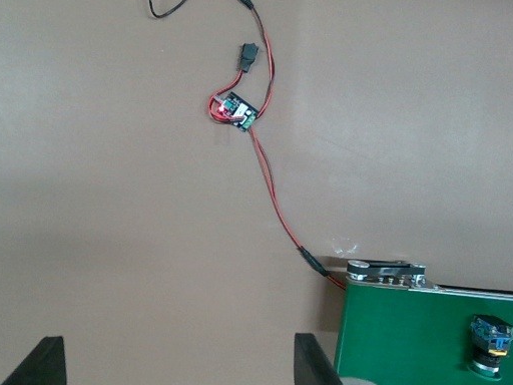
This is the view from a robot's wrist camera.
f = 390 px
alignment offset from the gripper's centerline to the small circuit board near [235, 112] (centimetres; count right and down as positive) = 5.0, -14.5
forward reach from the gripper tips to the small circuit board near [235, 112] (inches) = 15.2
